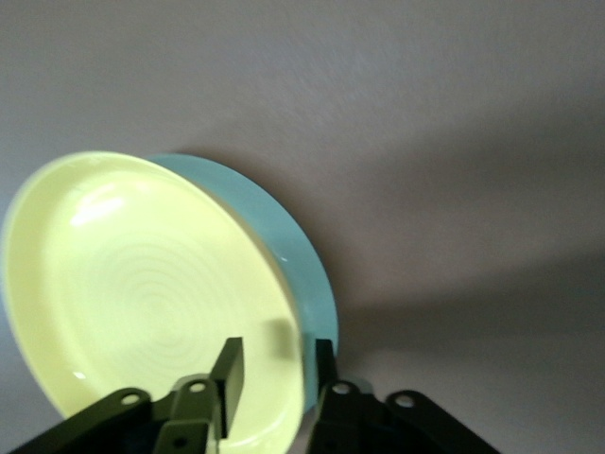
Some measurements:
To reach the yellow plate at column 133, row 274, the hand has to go left.
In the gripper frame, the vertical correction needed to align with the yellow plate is 0.029 m up.
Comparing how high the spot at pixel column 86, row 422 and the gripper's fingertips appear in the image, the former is lower.
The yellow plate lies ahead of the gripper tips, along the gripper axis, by 0.045 m.
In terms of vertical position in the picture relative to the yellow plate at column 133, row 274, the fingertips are further down.
